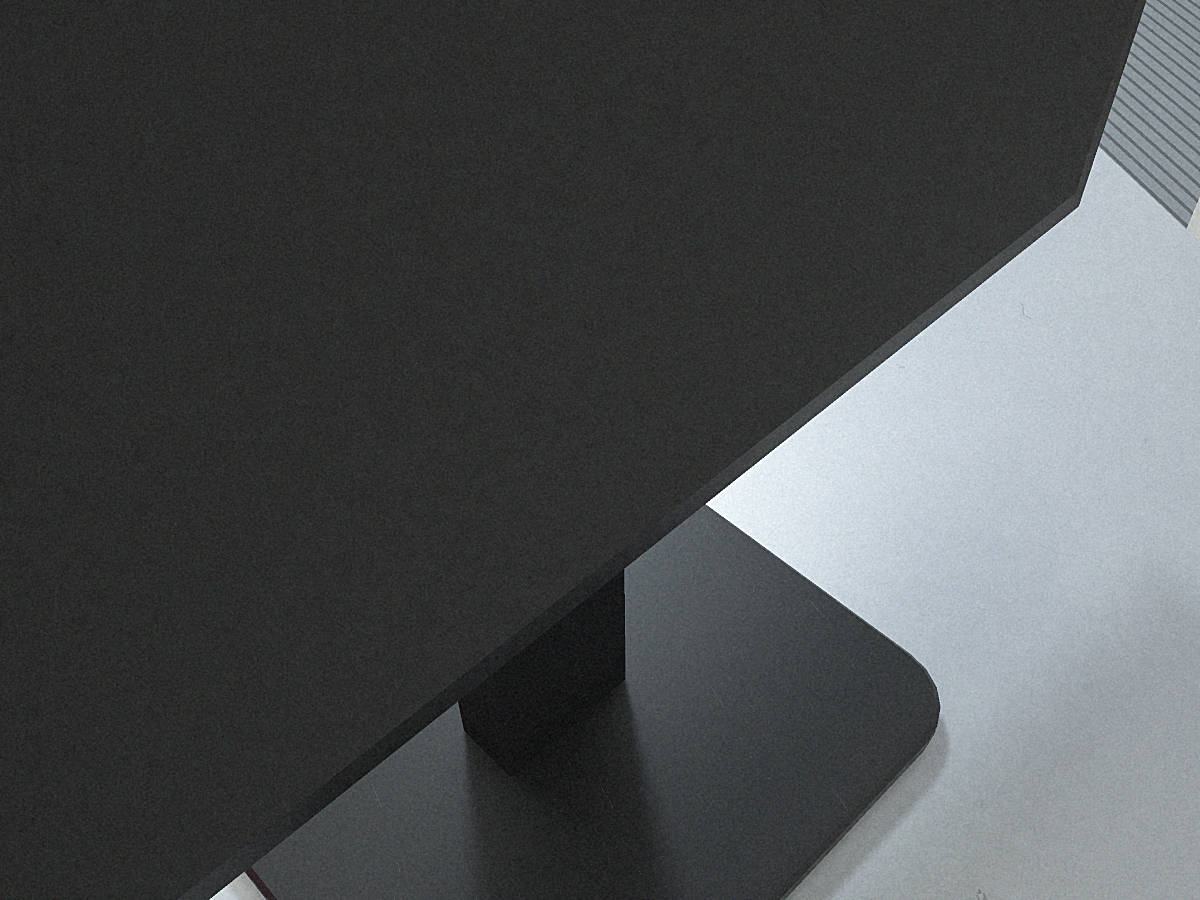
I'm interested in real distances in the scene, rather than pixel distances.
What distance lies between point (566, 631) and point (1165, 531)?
26.4 centimetres

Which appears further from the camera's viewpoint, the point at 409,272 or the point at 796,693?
the point at 796,693

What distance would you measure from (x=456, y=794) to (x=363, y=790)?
3.2 cm

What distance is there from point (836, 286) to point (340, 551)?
0.178 meters

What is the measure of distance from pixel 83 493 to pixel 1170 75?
6.928 feet

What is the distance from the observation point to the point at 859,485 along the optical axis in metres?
0.503

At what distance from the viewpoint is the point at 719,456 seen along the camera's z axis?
364 mm

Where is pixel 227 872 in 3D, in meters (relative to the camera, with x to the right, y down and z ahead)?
(-0.092, 0.104, 0.293)

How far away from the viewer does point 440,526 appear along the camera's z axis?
278 millimetres

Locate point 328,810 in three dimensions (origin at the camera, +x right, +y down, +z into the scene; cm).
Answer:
(-9.1, 12.0, 39.8)

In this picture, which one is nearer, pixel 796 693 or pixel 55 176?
pixel 55 176

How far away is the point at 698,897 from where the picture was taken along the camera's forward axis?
37.5 centimetres

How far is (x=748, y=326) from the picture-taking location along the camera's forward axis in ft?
1.094

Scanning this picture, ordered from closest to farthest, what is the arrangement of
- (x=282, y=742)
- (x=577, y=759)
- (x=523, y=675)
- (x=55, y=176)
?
(x=55, y=176) < (x=282, y=742) < (x=523, y=675) < (x=577, y=759)

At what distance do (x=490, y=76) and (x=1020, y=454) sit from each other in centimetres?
36.6

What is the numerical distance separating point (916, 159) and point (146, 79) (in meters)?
0.245

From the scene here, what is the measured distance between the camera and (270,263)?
202 mm

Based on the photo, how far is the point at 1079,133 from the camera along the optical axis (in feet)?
1.426

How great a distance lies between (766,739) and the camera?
0.412m

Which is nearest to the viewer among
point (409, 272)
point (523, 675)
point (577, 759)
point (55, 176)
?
point (55, 176)

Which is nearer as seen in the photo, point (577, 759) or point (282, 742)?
point (282, 742)

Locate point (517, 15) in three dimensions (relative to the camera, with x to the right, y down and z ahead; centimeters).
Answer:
(-1.5, -7.7, 21.1)

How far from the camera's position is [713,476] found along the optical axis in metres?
0.369
